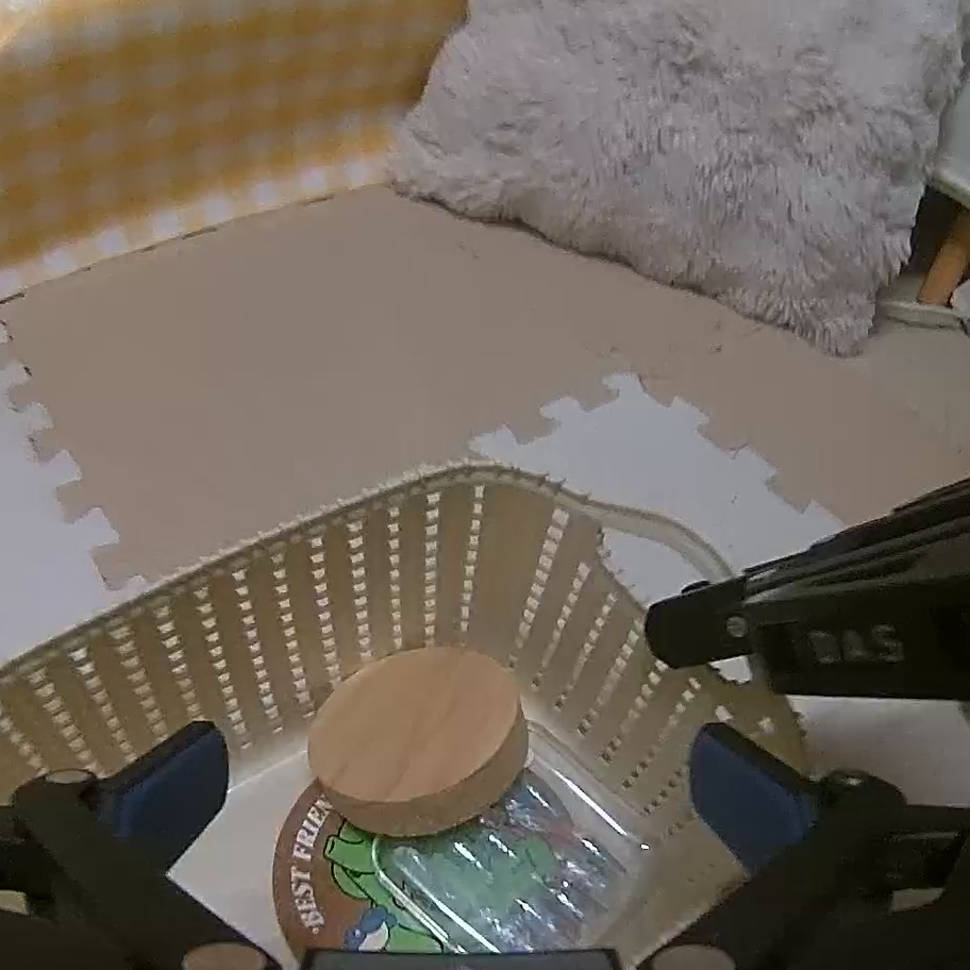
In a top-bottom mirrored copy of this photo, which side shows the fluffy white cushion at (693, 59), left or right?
Right
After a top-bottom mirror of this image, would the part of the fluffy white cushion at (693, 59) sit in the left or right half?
Right
